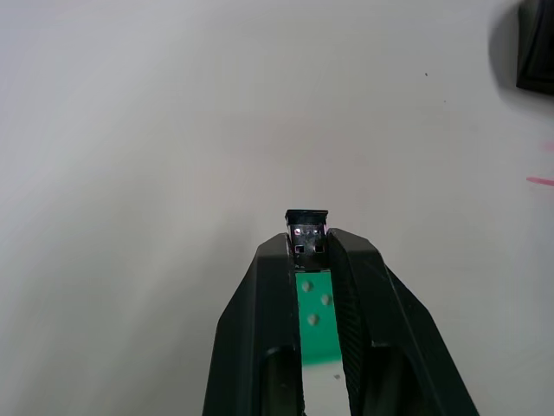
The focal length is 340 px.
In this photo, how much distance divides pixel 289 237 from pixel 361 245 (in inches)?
0.93

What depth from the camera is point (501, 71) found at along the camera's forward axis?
208 millimetres

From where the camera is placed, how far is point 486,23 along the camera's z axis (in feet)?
0.754

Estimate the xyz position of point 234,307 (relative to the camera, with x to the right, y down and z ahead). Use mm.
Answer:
(-9, 20, 69)

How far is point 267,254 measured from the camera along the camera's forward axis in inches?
3.13

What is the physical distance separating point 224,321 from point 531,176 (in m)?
0.178

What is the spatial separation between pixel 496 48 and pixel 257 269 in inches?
9.32

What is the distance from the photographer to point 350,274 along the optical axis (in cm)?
7.2

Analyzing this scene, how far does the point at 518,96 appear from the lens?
19.8cm

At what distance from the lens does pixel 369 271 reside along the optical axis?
0.236ft

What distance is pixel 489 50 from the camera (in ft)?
0.714

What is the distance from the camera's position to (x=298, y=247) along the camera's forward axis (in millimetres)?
98

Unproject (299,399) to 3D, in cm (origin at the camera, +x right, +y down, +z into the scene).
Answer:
(0.4, 3.5, 6.1)

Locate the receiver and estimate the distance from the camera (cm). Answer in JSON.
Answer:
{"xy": [307, 230], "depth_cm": 10.0}
